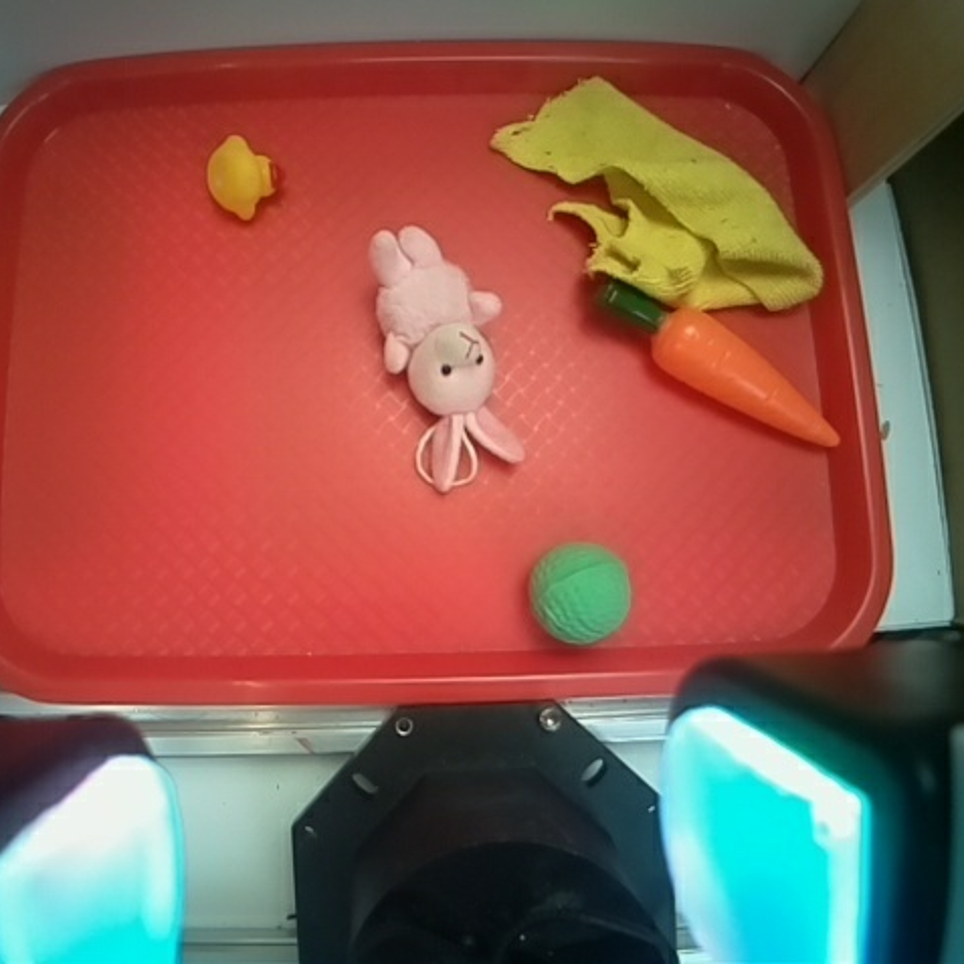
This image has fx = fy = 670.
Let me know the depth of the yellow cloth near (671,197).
28.5 cm
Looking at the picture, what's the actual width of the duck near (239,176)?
3.1 cm
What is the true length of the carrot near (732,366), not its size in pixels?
10.5 cm
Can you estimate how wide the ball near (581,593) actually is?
4.0 cm
